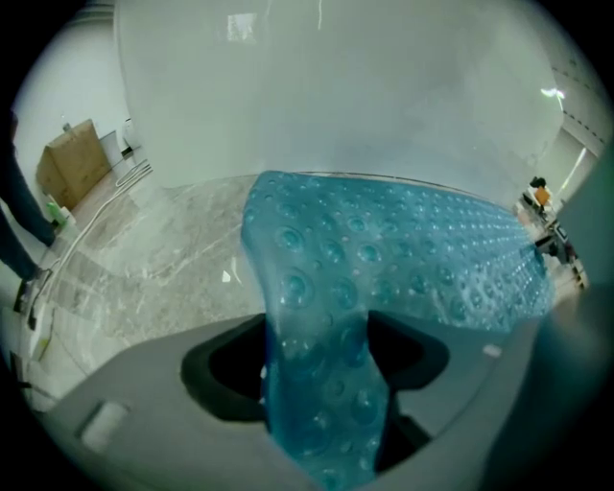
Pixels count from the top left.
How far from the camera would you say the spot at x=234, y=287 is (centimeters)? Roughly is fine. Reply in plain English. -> Relative to the camera, the spot at x=234, y=287 sits at a depth of 12 cm.
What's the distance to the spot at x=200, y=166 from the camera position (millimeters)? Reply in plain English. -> The spot at x=200, y=166 lies at roughly 211 mm from the camera.
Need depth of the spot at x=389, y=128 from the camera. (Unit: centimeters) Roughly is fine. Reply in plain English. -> From the viewpoint of this photo, the spot at x=389, y=128 is 19 cm away.
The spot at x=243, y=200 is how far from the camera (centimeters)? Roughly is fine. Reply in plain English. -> The range from the camera to the spot at x=243, y=200 is 20 cm.
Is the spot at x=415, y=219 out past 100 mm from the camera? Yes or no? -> yes
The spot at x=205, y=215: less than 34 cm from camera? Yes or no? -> yes
